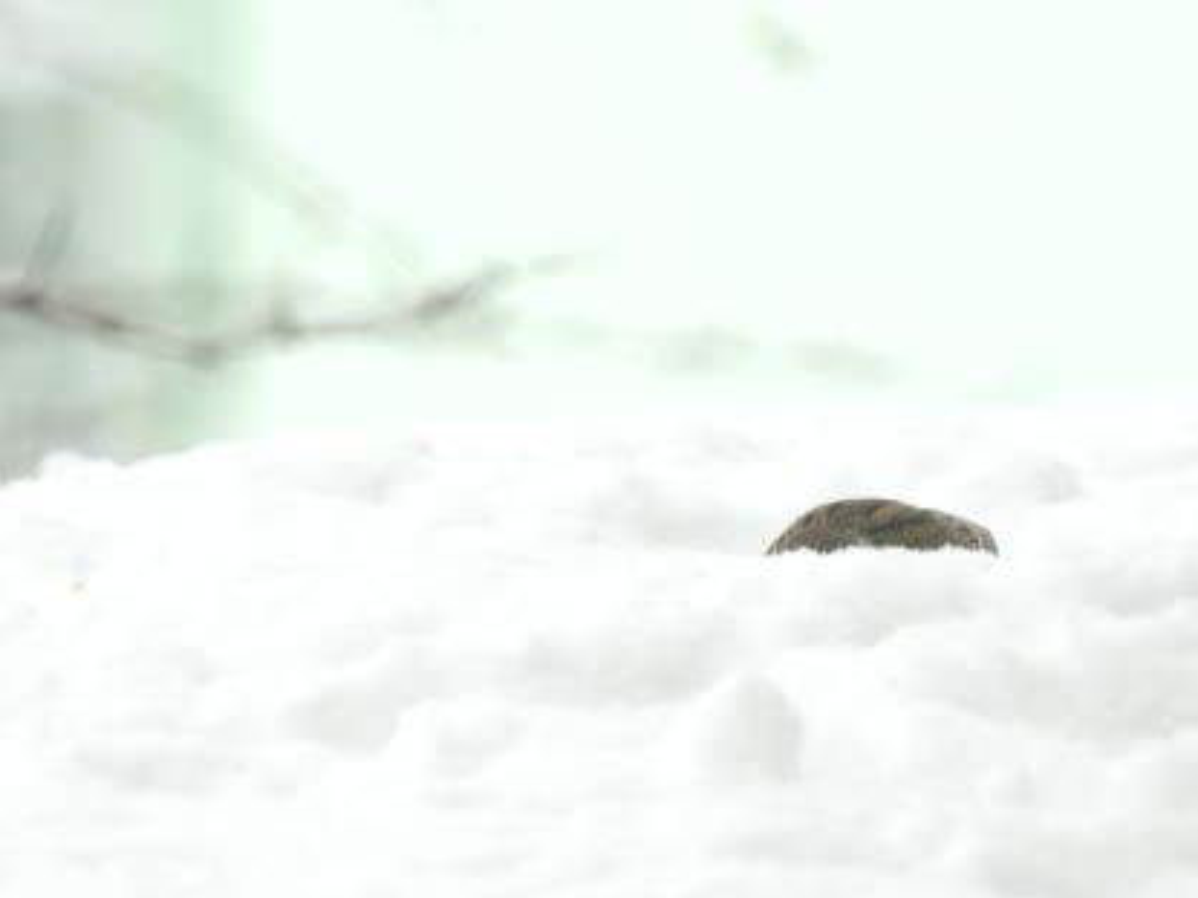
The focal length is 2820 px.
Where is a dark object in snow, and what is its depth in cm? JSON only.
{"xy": [881, 529], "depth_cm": 95.9}
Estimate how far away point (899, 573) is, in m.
0.866
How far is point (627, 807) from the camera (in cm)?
75.5
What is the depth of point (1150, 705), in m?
0.792
